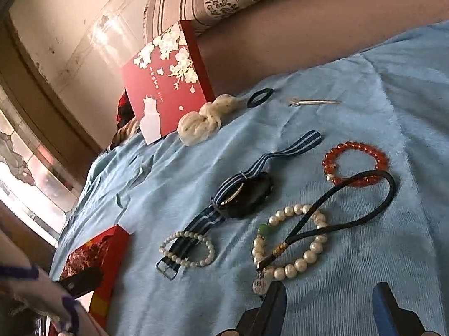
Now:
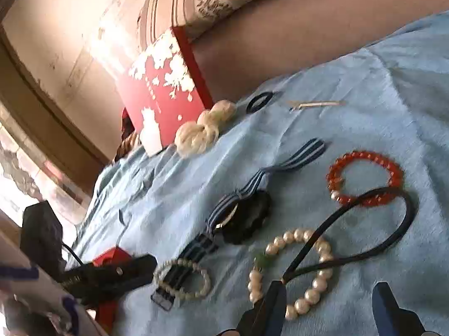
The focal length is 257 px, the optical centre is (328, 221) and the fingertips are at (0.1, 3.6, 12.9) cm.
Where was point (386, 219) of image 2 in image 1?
[373, 195]
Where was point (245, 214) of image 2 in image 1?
[249, 193]
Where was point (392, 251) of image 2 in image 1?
[378, 219]
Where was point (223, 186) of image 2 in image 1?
[228, 169]
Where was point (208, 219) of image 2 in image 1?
[214, 196]
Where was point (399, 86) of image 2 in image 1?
[387, 89]
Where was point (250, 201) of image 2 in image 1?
[254, 182]
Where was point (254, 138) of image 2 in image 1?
[257, 129]
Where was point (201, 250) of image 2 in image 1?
[207, 222]
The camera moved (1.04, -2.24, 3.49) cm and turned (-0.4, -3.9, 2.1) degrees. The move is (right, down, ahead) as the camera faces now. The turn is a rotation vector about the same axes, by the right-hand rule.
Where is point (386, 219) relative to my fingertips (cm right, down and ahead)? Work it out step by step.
Match in image 1: (373, 195)
Lens distortion: small
With the camera's turn undone = (373, 195) rotated by (0.4, 3.9, -2.1) degrees = (390, 191)
Parallax in y = 191 − 219 = -28 px
Pixels from centre = 191 − 221 = -30 px
Depth = (focal length × move down − pixels from centre × move ahead) / parallax = (257 × (-2.24) − (-30) × 3.49) / (-28) = (-575.68 − (-104.7)) / (-28) = -470.98 / (-28) = 16.8 cm
Right of the camera = (x − centre x) × depth / focal length = (386 − 328) × 16.8 / 257 = 3.8 cm
Down from the camera = (y − centre y) × depth / focal length = (219 − 221) × 16.8 / 257 = -0.1 cm
From the fingertips = (right, down, depth) − fingertips = (3.8, -0.1, 16.8) − (0.1, 3.6, 12.9) = (3.7, -3.7, 3.9) cm
Would the fingertips close on that exact spot? no
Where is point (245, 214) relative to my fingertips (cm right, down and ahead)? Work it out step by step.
Match in image 1: (249, 193)
Lens distortion: small
With the camera's turn undone = (249, 193) rotated by (0.4, 3.9, -2.1) degrees = (267, 194)
Parallax in x = 267 − 245 = 22 px
Pixels from centre = 267 − 328 = -61 px
Depth = (focal length × move right − pixels from centre × move ahead) / parallax = (257 × 1.04 − (-61) × 3.49) / 22 = (267.28 − (-212.89)) / 22 = 480.17 / 22 = 21.8 cm
Right of the camera ≈ -7.3 cm
Down from the camera ≈ -0.6 cm
From the fingertips = (right, down, depth) − fingertips = (-7.3, -0.6, 21.8) − (0.1, 3.6, 12.9) = (-7.4, -4.2, 8.9) cm
Would the fingertips close on that exact spot? no
